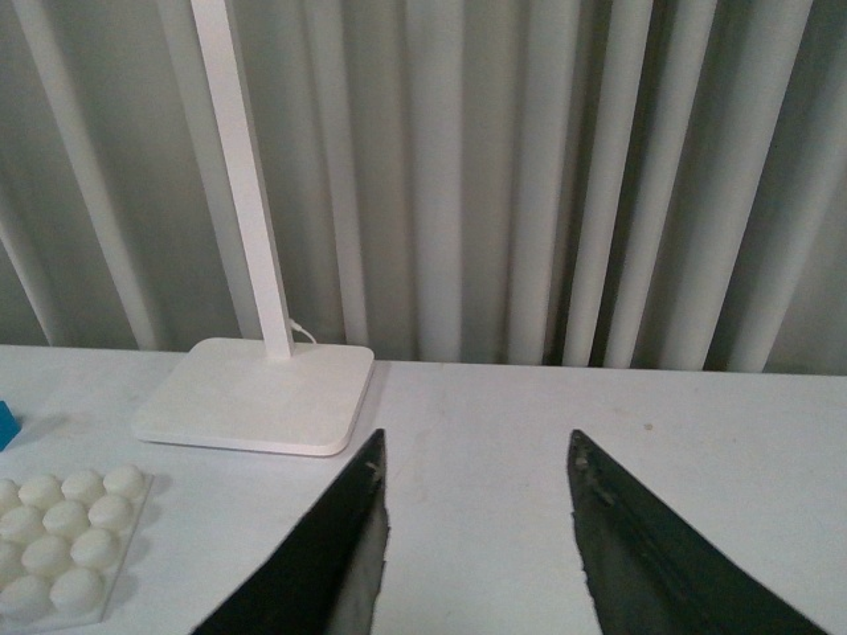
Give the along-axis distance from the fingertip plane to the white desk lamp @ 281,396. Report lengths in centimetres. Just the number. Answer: 33.7
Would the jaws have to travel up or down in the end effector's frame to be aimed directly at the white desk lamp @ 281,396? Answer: down
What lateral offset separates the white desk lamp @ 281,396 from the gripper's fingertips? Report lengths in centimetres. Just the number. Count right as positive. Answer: -15.0
